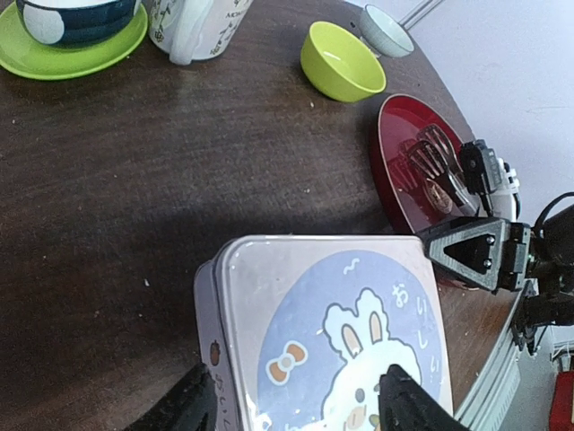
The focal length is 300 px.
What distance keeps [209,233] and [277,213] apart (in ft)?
0.20

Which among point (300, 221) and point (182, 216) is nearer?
point (182, 216)

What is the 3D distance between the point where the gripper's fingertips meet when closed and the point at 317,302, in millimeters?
72

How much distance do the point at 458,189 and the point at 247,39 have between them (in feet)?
1.09

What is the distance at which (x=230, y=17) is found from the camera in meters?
0.21

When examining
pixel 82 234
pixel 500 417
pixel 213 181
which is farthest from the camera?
pixel 500 417

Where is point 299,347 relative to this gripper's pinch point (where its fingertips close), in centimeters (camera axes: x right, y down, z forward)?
(0.1, 1.1, 5.6)

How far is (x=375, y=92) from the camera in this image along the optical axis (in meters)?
0.31

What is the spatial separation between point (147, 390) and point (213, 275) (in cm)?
9.3

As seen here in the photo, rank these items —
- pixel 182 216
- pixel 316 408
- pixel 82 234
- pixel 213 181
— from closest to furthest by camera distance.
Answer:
1. pixel 316 408
2. pixel 82 234
3. pixel 182 216
4. pixel 213 181

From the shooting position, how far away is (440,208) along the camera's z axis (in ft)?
1.28

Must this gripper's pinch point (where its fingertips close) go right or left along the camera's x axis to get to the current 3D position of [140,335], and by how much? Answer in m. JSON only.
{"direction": "left", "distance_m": 0.098}

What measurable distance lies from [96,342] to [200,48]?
25.0cm

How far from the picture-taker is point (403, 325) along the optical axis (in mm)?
192

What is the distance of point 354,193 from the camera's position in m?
0.31

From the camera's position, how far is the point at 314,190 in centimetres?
27.9

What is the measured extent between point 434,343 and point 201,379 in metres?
0.19

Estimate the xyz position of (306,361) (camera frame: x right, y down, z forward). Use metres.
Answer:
(0.006, 0.072, 0.148)

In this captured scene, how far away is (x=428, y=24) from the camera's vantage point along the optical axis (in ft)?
2.15

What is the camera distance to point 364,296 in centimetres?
18.2

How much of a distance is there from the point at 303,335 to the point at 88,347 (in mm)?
131

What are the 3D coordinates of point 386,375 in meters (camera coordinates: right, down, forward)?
(0.030, 0.050, 0.088)

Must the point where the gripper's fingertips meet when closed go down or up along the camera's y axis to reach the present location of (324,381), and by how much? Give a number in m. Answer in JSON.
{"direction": "down", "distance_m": 0.032}

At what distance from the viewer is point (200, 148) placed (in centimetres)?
22.9

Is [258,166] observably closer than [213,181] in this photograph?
No

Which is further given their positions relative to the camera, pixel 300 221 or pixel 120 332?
pixel 300 221

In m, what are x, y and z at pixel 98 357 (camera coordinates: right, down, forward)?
(-0.119, 0.081, 0.144)
